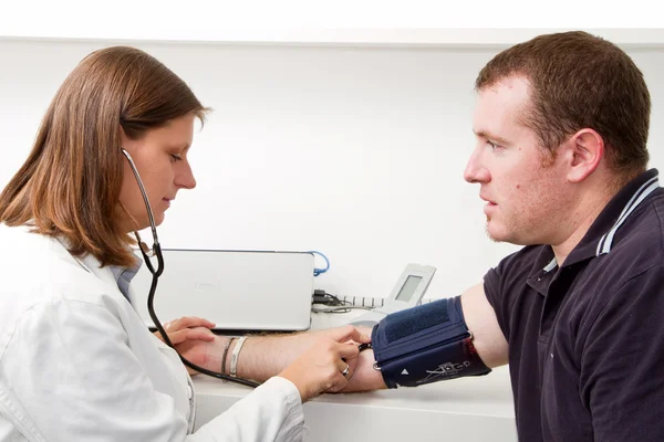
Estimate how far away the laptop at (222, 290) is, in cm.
150.6
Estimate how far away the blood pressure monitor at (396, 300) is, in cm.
156.4
